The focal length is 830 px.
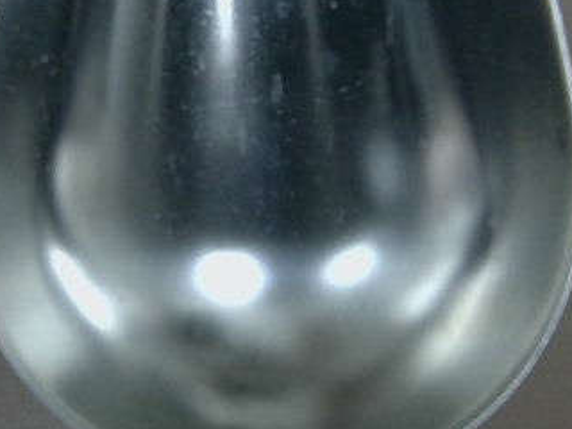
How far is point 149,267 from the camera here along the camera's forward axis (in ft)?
0.496

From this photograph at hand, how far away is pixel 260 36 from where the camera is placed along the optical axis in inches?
6.43

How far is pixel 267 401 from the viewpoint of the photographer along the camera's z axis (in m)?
0.141

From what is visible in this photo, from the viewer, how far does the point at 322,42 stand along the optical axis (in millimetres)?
165

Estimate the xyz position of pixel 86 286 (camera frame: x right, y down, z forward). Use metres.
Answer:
(-0.036, 0.013, 0.146)

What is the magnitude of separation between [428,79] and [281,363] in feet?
0.211

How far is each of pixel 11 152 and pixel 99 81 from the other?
0.022 metres

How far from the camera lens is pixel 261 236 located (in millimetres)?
157

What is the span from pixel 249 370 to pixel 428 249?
4.3 centimetres

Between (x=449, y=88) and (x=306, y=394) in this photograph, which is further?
(x=449, y=88)

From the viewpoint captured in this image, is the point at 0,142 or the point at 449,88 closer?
the point at 0,142

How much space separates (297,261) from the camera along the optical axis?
157 millimetres

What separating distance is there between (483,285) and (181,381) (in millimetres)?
60

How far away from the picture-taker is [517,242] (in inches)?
6.48

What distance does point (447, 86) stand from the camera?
16.9 centimetres

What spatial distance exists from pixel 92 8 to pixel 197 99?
2.8 cm

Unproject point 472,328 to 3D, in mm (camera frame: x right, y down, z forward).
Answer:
(34, 21, 157)

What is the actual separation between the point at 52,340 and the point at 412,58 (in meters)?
0.089

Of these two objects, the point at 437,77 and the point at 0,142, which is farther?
the point at 437,77

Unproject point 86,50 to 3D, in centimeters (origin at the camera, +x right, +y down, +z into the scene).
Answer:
(-3.9, -3.2, 15.7)

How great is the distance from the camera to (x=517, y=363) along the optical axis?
153 mm
